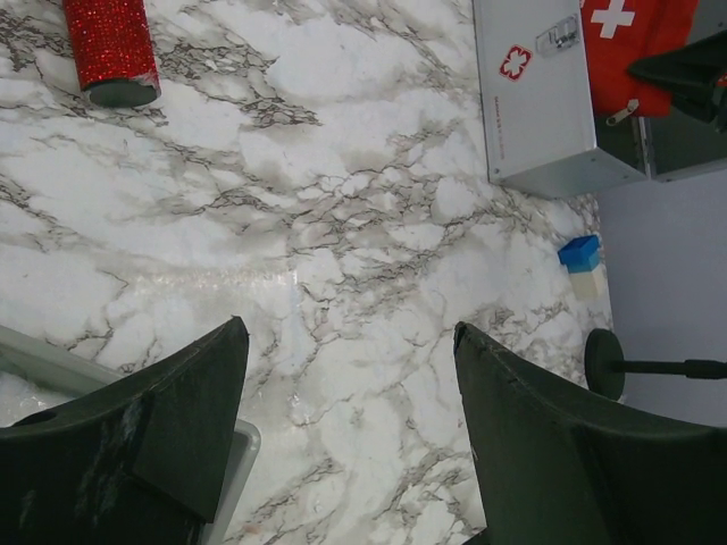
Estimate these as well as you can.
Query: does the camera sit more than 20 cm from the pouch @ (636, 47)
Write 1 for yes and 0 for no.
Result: 1
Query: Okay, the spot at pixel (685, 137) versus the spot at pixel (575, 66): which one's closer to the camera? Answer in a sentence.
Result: I'd say the spot at pixel (575, 66).
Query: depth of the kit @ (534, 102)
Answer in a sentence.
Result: The camera is 47.0 cm from the kit @ (534, 102).
